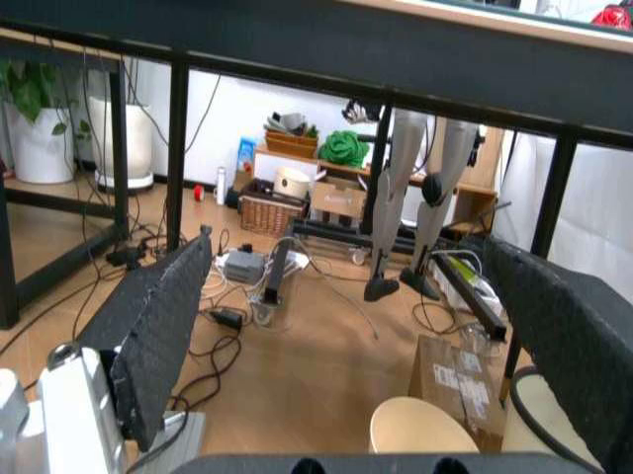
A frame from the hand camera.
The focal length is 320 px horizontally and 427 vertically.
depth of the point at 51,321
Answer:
1.17 meters
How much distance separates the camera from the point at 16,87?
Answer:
2.06 meters
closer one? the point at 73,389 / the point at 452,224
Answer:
the point at 73,389
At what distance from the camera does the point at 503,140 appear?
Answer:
2.26 meters
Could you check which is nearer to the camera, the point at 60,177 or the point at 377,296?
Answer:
the point at 377,296
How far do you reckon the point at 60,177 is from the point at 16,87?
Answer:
0.49 meters
